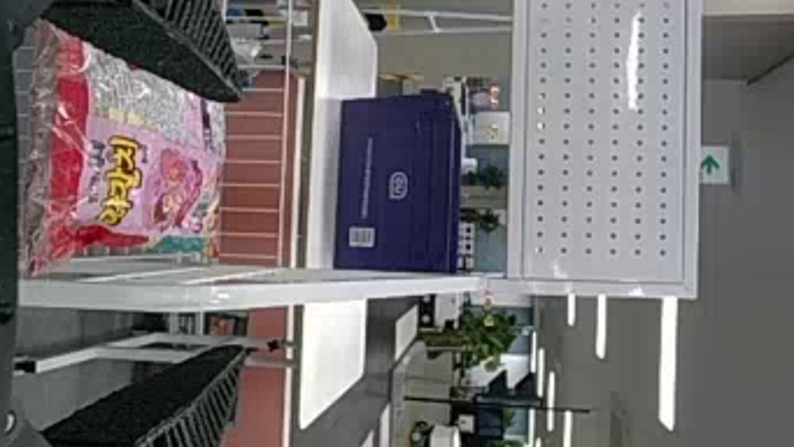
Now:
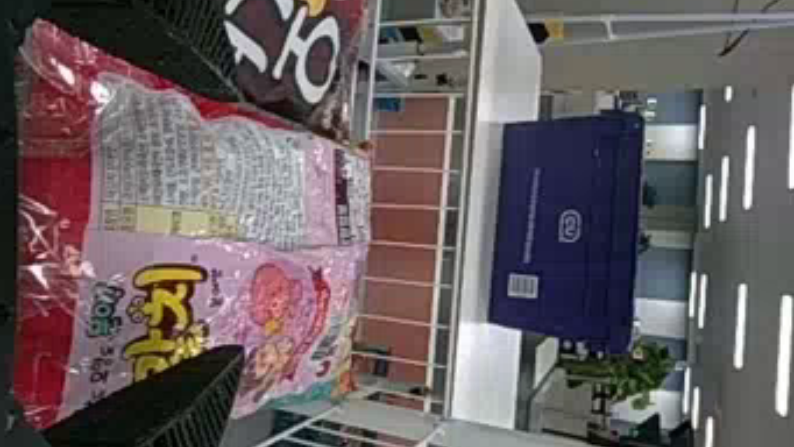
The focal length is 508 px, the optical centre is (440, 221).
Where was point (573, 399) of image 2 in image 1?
[434, 369]
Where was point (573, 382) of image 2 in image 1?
[433, 353]
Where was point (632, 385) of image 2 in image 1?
[484, 350]
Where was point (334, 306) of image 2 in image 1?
[204, 185]
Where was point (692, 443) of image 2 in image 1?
[534, 391]
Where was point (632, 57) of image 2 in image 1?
[460, 48]
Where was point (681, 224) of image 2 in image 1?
hidden
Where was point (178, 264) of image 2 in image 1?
[127, 137]
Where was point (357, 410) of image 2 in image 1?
[221, 270]
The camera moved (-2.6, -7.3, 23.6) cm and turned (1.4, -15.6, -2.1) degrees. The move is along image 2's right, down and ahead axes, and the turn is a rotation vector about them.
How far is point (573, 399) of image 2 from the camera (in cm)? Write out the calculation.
Same point in image 1: (434, 369)
Lens distortion: small
Without the rotation = (434, 369) rotated by (-1.4, 15.6, 2.1) degrees = (570, 390)
Shift in y = 390 - 399 = -9 px, too small to triangulate
Depth by eye ≈ 733.4 cm
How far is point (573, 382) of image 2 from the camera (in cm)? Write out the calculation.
Same point in image 1: (433, 353)
Lens distortion: small
Without the rotation = (433, 353) rotated by (-1.4, 15.6, 2.1) degrees = (569, 373)
Shift in y = 373 - 382 = -9 px, too small to triangulate
Depth by eye ≈ 738.4 cm
